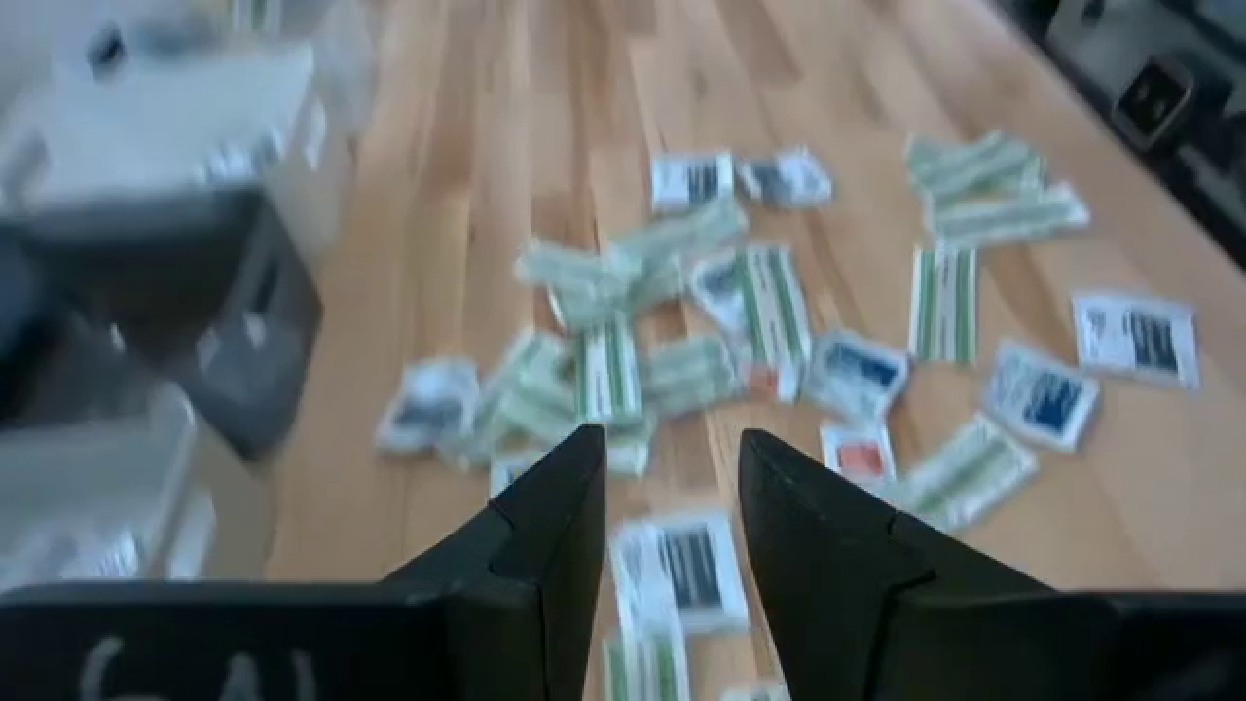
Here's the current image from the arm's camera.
[request] If the white packet seen at 1136,330 were spun around to face directly toward the green-and-white bandage strip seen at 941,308, which side of the picture would it be facing, right or left?
[reply] Left.
[request] From the camera's viewpoint, on which side of the green-and-white bandage strip is the white packet seen at 1136,330 not located: left or right?
[reply] Left.
